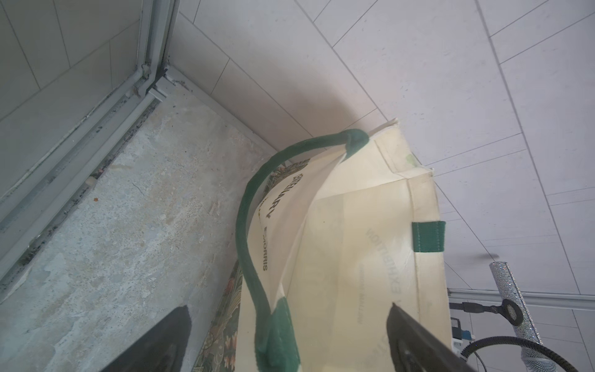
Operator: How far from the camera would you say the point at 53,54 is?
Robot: 19.3 centimetres
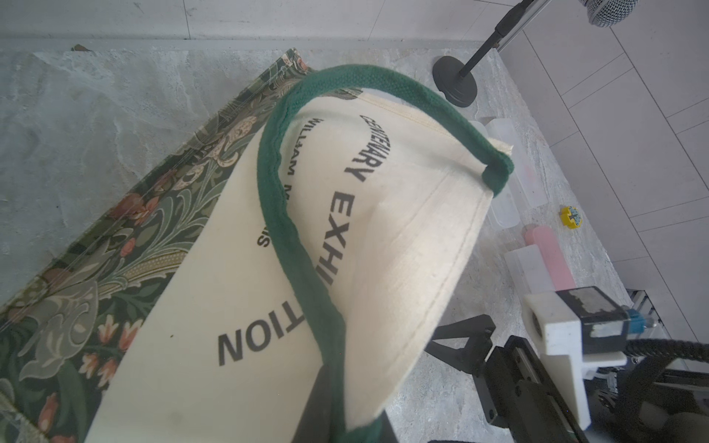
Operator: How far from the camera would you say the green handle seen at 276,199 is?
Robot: 12.5 centimetres
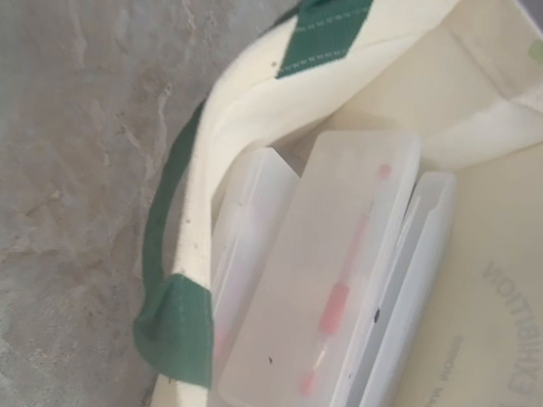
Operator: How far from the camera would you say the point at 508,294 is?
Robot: 30.2 centimetres
